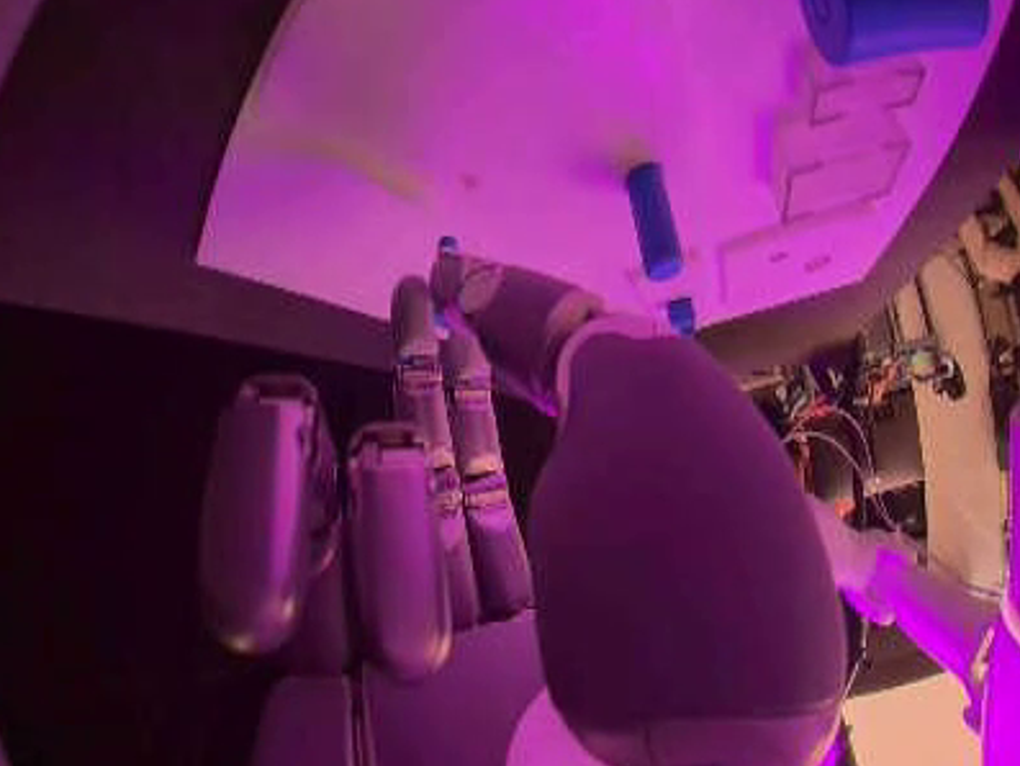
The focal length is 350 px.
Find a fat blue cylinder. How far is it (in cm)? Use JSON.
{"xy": [651, 212], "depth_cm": 12.0}
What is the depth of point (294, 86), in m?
0.067
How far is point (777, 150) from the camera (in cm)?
11.6
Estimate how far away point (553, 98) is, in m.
0.095
